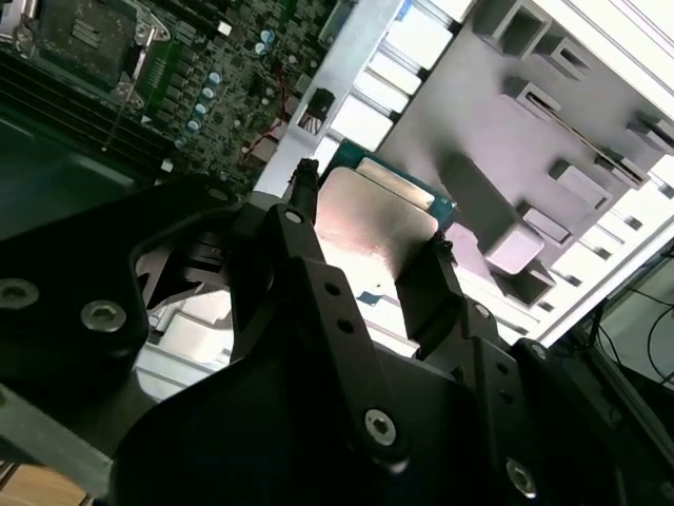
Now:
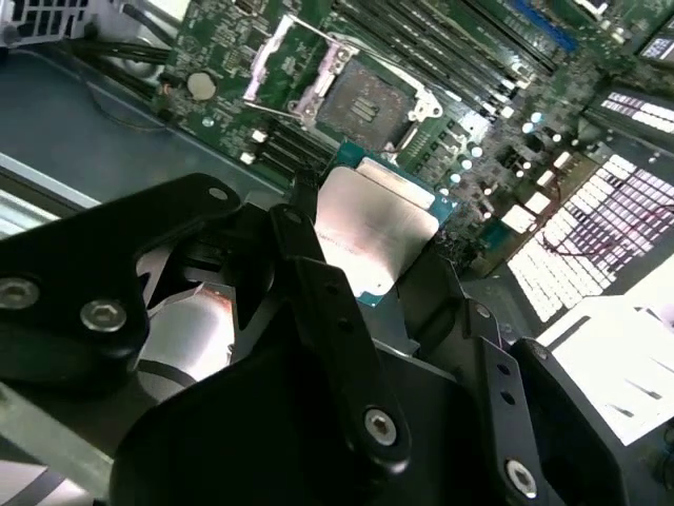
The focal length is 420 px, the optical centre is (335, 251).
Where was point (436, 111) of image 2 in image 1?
[163, 33]
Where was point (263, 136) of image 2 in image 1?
out of view
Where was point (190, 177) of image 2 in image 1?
on the gripper
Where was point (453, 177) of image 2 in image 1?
[198, 107]
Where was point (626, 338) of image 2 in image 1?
hidden
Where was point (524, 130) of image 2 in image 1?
[257, 51]
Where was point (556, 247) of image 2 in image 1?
hidden
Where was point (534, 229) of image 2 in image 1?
hidden
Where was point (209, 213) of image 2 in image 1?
on the gripper
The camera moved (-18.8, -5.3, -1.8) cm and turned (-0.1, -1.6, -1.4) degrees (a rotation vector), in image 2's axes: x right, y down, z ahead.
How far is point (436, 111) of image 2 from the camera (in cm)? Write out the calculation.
Same point in image 1: (163, 33)
Lens distortion: small
Without the rotation = (163, 33) rotated by (0.1, 1.6, 1.4) degrees = (182, 30)
Parallax in x = 182 - 436 = -254 px
Pixels from centre = 182 - 335 = -153 px
Depth = (focal length × move right - pixels from centre × move ahead) / parallax = (420 × (-18.8) - (-153) × (-1.8)) / (-254) = (-7896 - 275.4) / (-254) = -8171.4 / (-254) = 32.2 cm
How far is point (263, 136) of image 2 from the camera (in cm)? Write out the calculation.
Same point in image 1: out of view, so can't triangulate
Depth by eye ≈ 31.4 cm
